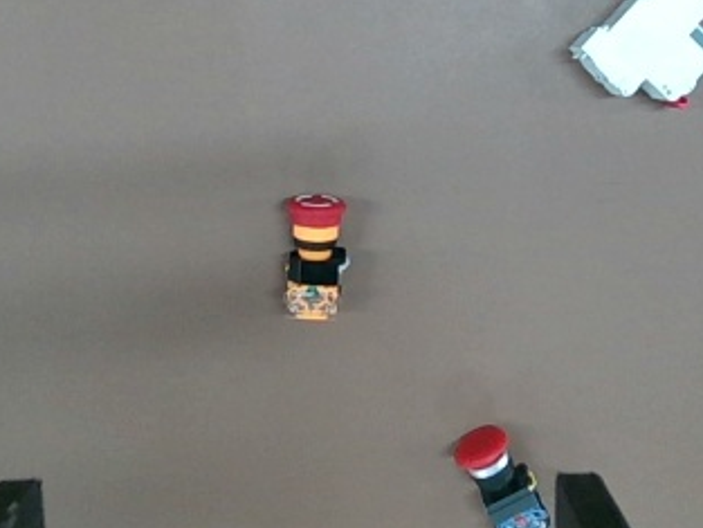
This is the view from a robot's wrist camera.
- the point at (84, 475) ↔ the point at (645, 317) distance (centimeters): 40.0
- the point at (360, 167) camera distance (centimeters): 56.7
- 3D distance between the point at (308, 477) and the point at (299, 140) (centimeters): 23.4
- line length the point at (394, 255) to the point at (360, 167) (centimeters): 6.3
- the point at (645, 317) range from camera (centimeters): 58.7
- range to the point at (562, 299) (centimeters): 58.6
- the point at (299, 140) depth estimate (centimeters): 56.3
